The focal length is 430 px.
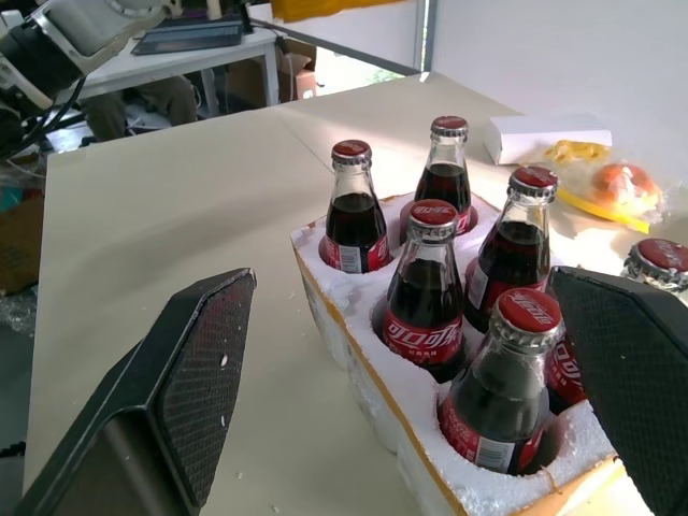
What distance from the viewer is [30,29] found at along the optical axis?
33.3 centimetres

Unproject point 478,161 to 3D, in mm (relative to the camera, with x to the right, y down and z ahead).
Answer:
(203, -145, 630)

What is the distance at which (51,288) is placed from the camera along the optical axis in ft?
1.531

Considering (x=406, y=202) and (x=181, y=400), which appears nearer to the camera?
(x=181, y=400)

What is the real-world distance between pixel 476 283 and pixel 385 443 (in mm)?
131

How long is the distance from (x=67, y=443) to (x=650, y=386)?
8.6 cm

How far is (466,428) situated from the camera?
0.208m

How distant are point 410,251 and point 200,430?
188 mm

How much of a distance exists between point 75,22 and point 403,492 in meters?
0.435

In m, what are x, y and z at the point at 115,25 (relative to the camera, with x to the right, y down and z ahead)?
(-0.185, -0.191, 0.339)

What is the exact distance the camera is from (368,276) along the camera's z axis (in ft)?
1.042

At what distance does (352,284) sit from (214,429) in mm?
240

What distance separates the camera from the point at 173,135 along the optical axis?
2.488 feet

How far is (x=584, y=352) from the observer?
0.088 m

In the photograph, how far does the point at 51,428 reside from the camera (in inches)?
13.45

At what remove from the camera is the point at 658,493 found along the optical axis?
0.218 ft

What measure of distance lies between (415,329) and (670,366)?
19.6cm

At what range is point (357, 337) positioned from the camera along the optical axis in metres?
0.273

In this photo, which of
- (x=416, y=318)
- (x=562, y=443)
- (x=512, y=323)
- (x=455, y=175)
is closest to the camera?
(x=512, y=323)

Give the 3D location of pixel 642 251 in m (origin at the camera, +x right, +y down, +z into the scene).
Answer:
(0.145, -0.004, 0.204)

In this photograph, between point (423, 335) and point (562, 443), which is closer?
point (562, 443)

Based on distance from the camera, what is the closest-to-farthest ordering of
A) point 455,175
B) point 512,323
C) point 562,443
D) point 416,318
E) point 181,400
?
1. point 181,400
2. point 512,323
3. point 562,443
4. point 416,318
5. point 455,175

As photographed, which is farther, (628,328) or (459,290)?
(459,290)
